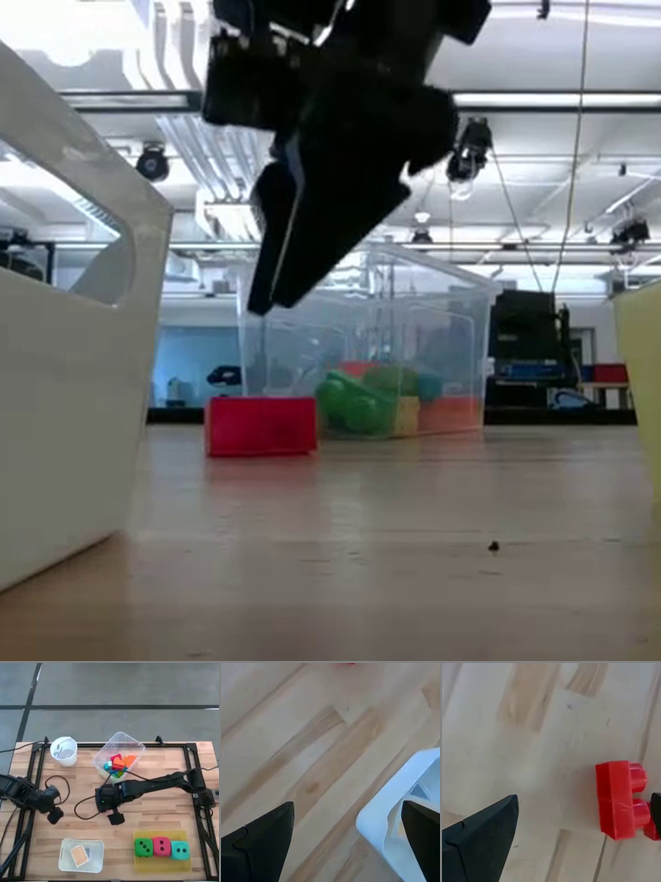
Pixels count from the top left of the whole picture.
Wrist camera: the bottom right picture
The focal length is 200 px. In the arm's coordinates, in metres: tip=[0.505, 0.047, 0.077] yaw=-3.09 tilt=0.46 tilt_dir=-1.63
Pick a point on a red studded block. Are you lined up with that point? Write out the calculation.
Red studded block: pixel (620, 800)
Going straight down, the gripper lands at: (577, 800)
Error right in the image ≈ 0.032 m
Error up in the image ≈ 0.001 m
Image right, in the arm's axes = (cos(yaw), sin(yaw)) = (cos(-3.09), sin(-3.09)) = (-0.999, -0.052)
Image up, in the arm's axes = (-sin(yaw), cos(yaw)) = (0.052, -0.999)
Move = error right × image right + error up × image up = 0.032 × (-0.999, -0.052) + 0.001 × (0.052, -0.999) = (-0.032, -0.003) m
Goal = tip + move = (0.505, 0.047) + (-0.032, -0.003) = (0.473, 0.044) m
Distance to move = √((-0.032)² + (-0.003)²) = 0.032 m
Lined up (within 0.02 m)? 0.032 ≥ 0.02, so no
